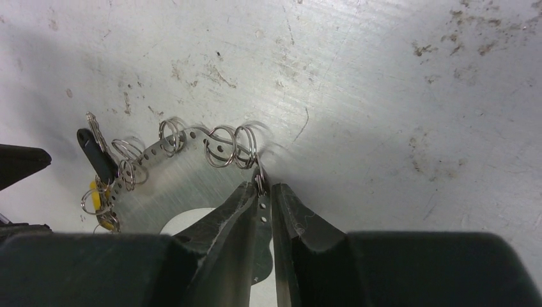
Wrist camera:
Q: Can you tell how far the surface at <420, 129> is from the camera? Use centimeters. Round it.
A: It's roughly 11 cm from the lens.
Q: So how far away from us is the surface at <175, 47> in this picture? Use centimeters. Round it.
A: The camera is 15 cm from the surface at <175, 47>.
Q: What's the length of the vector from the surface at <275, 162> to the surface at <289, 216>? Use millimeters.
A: Just about 57 mm.
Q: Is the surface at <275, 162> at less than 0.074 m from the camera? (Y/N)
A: N
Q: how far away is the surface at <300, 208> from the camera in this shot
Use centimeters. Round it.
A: That's 10 cm.
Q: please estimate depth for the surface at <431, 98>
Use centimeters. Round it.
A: It's roughly 11 cm from the lens.
